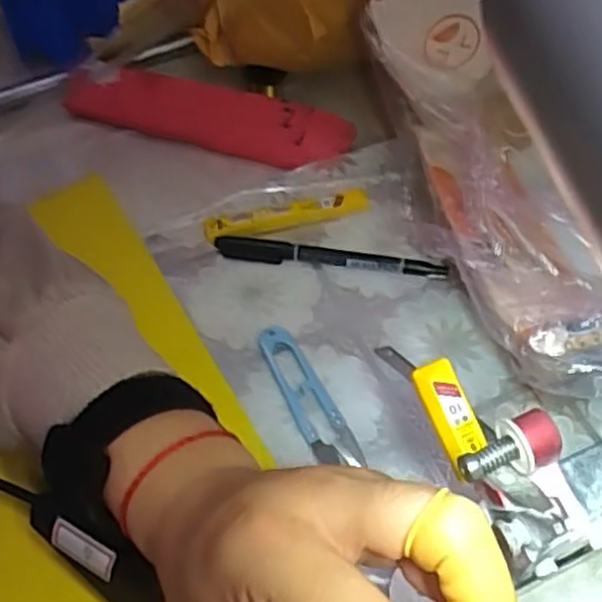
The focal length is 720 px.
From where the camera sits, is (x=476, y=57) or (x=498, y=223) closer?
(x=498, y=223)

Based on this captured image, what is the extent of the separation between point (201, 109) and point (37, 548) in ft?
0.992

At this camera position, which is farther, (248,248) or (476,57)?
(248,248)

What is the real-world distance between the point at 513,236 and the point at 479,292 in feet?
0.104

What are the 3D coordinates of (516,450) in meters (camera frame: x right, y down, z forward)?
(0.068, 0.047, 0.225)

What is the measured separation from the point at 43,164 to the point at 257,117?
152 mm

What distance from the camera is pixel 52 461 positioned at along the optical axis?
0.949ft

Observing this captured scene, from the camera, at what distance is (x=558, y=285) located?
33.1cm

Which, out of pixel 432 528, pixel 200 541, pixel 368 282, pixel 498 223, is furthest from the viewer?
pixel 368 282

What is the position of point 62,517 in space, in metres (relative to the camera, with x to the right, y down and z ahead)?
(-0.104, 0.094, 0.315)

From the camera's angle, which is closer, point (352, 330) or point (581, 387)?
point (581, 387)

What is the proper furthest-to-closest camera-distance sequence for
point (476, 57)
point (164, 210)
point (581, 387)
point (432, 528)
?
1. point (164, 210)
2. point (476, 57)
3. point (581, 387)
4. point (432, 528)

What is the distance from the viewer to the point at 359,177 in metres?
0.471

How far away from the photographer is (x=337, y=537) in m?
0.196

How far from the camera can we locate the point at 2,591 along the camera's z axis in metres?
0.337

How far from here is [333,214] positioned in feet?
1.509

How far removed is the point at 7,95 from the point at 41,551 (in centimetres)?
34.7

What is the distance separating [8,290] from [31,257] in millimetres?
22

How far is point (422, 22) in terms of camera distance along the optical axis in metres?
0.371

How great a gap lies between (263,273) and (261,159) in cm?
9.5

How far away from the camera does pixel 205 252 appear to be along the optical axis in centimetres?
45.6

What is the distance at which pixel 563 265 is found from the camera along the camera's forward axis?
1.099 feet

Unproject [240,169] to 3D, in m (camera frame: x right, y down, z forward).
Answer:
(-0.041, -0.089, 0.491)
